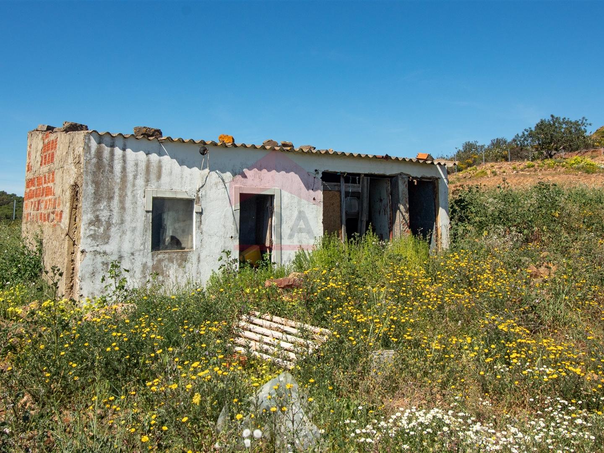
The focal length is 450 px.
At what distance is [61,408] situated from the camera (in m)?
3.80

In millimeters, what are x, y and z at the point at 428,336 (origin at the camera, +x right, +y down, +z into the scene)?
(1477, 1297, 5439)

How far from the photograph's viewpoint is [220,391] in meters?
3.59

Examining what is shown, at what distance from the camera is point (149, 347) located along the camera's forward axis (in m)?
4.57

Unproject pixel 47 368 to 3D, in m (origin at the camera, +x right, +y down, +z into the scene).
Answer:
(-2.34, 1.31, 4.03)

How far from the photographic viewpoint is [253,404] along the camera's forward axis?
341 cm

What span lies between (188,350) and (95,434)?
1.50 m

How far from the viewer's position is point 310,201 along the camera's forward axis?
31.4 ft

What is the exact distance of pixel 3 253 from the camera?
855cm

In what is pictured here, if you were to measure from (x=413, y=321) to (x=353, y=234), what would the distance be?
4736 mm

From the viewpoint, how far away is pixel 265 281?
304 inches

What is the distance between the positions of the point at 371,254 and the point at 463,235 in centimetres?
319

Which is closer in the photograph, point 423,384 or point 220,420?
point 220,420

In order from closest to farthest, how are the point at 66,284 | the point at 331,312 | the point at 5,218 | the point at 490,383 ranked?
the point at 490,383, the point at 331,312, the point at 66,284, the point at 5,218

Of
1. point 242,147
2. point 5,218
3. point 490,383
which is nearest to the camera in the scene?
point 490,383

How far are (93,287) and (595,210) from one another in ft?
35.8

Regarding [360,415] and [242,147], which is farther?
[242,147]

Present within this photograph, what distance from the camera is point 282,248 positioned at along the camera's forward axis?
9.14 meters

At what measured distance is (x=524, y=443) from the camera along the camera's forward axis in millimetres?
3225

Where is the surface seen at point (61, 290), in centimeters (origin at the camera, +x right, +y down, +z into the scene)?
(-389, 103, 711)

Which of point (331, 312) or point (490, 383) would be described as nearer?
point (490, 383)

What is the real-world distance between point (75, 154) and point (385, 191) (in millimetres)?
6989

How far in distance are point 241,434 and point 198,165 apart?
5804 mm
